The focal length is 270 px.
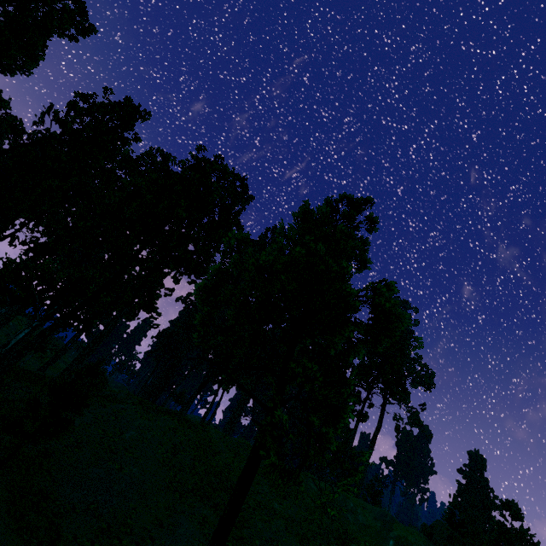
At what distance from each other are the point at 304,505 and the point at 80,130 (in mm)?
44301

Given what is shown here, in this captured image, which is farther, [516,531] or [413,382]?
[413,382]

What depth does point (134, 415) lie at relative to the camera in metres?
23.8

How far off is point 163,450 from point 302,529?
14622mm

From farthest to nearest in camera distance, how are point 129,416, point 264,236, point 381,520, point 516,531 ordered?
point 264,236, point 516,531, point 381,520, point 129,416

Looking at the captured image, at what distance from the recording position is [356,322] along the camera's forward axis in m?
10.3

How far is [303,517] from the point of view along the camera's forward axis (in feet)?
85.8

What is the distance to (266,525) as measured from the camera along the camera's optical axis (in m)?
22.1

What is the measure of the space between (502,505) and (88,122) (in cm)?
6671

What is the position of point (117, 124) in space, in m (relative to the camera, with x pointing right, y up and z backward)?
(-17.53, 16.66, -30.73)

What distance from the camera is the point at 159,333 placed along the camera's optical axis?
67375 millimetres

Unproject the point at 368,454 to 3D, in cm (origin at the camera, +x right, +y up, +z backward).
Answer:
(234, -447, -673)

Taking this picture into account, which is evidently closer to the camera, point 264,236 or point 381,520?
point 381,520

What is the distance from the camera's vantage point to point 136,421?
23141 mm

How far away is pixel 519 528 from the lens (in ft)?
110

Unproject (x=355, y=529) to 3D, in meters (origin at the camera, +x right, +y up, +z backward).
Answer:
(8.54, -26.60, -28.33)

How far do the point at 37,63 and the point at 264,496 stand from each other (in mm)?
50567

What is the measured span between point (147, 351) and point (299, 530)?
4876 cm

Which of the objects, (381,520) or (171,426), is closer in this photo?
(171,426)

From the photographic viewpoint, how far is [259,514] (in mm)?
23297

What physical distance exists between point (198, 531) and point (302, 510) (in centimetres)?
1408

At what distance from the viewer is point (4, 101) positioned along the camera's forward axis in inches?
991

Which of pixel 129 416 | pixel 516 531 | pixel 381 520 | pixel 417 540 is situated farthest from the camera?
pixel 516 531
